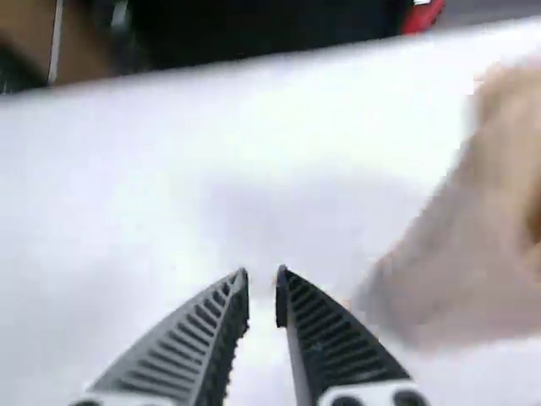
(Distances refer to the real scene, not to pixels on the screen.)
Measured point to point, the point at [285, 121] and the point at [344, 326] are 26 centimeters apart.
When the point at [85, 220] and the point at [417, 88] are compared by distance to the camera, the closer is the point at [85, 220].
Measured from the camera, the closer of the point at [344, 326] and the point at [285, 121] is the point at [344, 326].
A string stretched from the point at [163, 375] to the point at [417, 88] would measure 35 centimeters.
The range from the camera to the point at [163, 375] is 8 centimeters.
